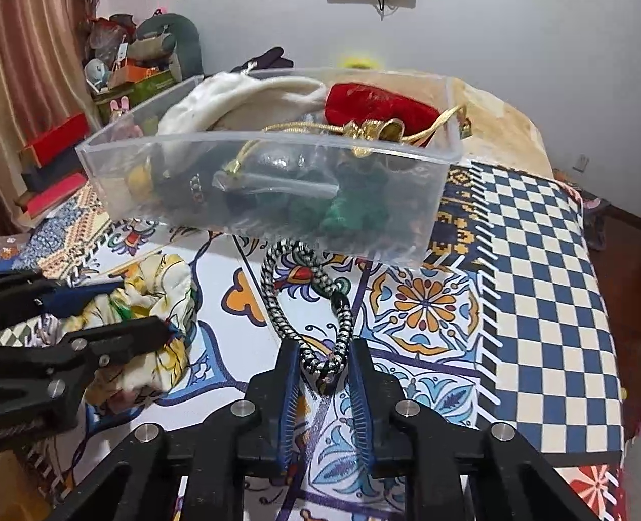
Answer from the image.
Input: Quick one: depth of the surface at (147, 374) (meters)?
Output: 0.119 meters
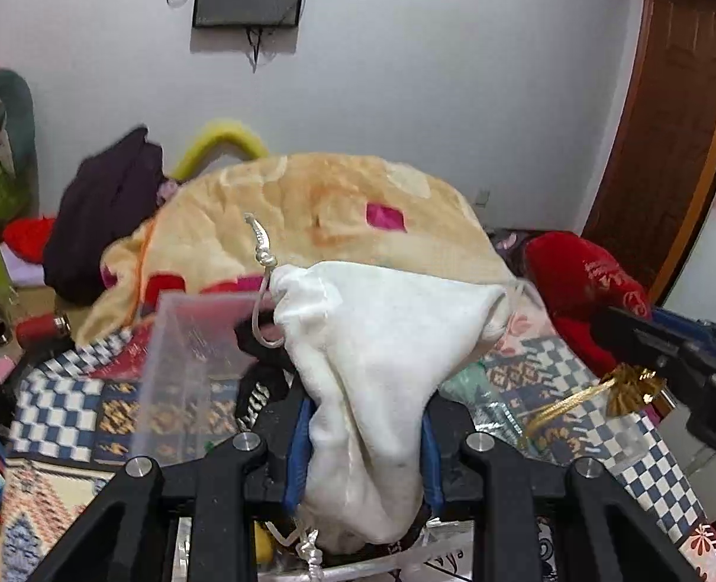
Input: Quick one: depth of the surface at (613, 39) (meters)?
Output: 1.336 meters
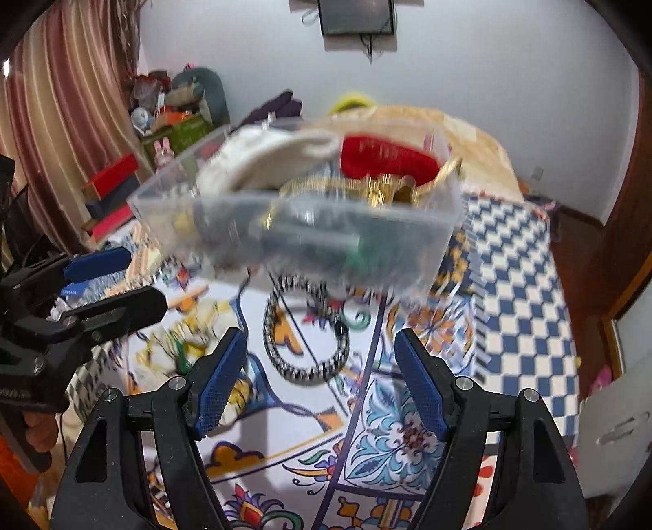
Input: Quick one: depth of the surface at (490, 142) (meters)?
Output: 0.579 meters
